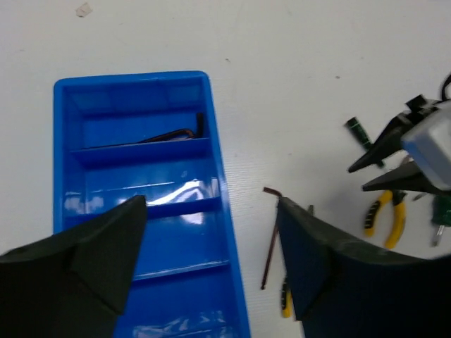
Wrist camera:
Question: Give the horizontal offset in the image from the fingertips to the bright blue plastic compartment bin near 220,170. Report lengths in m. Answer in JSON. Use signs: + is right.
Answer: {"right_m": 0.004}

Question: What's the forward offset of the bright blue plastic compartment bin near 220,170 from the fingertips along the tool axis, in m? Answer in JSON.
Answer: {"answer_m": 0.135}

